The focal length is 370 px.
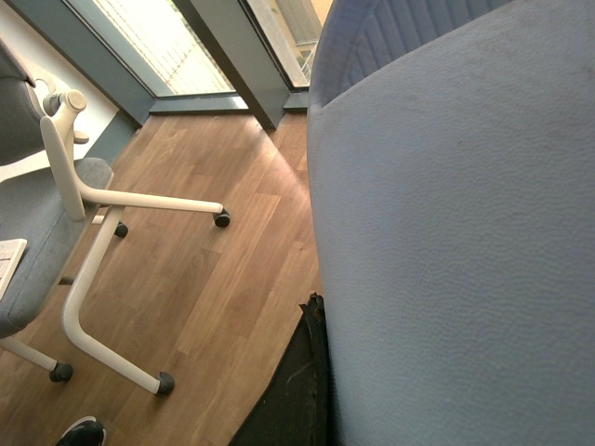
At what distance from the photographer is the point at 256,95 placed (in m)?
1.226

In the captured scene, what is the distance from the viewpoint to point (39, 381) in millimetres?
1086

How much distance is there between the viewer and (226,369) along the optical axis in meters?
0.839

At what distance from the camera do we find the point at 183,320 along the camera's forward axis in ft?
3.192

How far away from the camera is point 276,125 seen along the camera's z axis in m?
1.307

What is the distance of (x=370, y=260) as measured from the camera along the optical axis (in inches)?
2.72

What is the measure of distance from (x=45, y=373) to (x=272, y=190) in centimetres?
87.2

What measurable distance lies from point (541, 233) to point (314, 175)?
4.6 cm

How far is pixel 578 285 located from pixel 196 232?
3.760 ft

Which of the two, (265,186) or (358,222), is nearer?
(358,222)

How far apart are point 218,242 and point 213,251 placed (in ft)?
0.097

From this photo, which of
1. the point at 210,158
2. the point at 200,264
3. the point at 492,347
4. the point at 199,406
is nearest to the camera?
the point at 492,347

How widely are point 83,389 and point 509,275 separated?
3.936ft

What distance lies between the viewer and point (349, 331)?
0.070 m

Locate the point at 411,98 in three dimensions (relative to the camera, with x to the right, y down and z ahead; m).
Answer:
(0.021, -0.024, 0.069)

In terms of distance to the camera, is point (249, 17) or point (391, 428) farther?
point (249, 17)

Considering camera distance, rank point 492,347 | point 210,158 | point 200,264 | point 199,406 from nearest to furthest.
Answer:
point 492,347 < point 199,406 < point 200,264 < point 210,158

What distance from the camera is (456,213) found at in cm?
6.4

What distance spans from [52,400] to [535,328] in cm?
128.6

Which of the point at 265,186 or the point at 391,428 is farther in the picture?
the point at 265,186

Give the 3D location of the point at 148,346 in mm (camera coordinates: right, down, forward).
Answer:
(-392, 310, 974)

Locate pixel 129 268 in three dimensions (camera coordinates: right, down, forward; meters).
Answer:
(-0.538, 0.130, 1.190)

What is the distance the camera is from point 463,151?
0.209 ft
